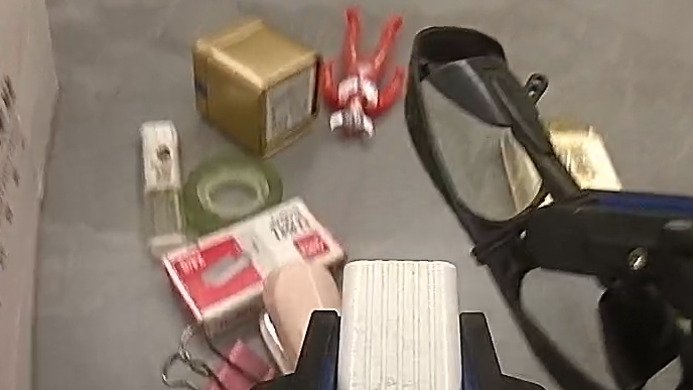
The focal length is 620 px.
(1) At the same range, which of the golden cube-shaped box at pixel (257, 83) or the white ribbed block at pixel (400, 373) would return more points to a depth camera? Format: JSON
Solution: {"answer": "the golden cube-shaped box"}
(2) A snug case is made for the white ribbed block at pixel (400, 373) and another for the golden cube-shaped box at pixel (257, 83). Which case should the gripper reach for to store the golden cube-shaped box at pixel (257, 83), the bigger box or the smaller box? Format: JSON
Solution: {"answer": "the bigger box"}
